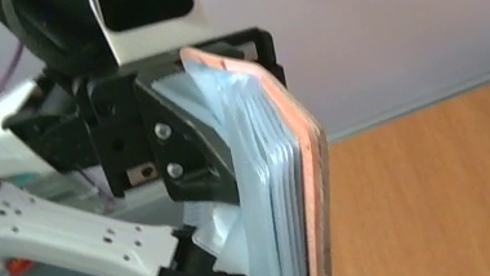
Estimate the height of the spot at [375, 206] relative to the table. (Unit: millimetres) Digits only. 0
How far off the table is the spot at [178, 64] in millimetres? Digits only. 415
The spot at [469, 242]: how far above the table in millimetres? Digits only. 0
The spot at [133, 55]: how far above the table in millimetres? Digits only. 421
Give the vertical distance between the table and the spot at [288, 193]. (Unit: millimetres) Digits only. 443
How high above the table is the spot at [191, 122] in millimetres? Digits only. 411
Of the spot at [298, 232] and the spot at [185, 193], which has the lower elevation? spot at [185, 193]
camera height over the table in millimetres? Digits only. 521
